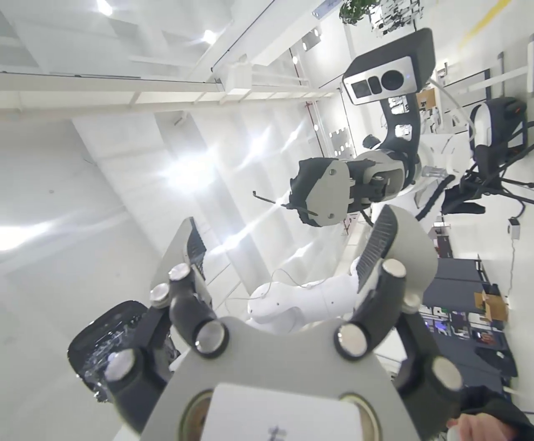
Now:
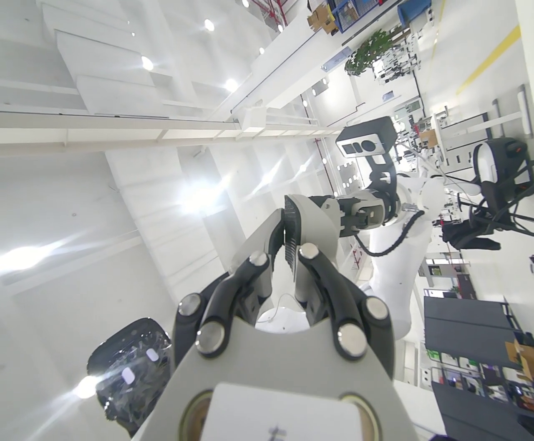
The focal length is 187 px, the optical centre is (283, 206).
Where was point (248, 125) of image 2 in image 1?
[232, 87]
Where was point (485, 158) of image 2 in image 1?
[483, 121]
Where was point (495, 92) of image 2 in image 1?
[502, 43]
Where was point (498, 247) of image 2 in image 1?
[483, 211]
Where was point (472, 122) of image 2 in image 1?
[473, 80]
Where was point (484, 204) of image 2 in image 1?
[475, 169]
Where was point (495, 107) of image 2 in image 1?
[499, 62]
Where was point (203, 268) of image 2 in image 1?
hidden
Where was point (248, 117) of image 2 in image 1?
[231, 77]
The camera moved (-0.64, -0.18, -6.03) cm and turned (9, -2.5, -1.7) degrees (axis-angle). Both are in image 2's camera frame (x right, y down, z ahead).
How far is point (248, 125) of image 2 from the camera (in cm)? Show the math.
Match in image 1: (232, 87)
Lens distortion: small
Corrected for the turn = (232, 87) rotated by (-9, 2.5, 1.7) degrees = (247, 125)
Shift in x = 247 − 248 = -1 px, too small to triangulate
Depth by eye ≈ 569.3 cm
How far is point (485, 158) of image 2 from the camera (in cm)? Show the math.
Match in image 1: (483, 121)
Lens distortion: small
Corrected for the turn = (483, 121) rotated by (-9, 2.5, 1.7) degrees = (491, 157)
Shift in x = 491 − 485 = 6 px, too small to triangulate
Depth by eye ≈ 203.7 cm
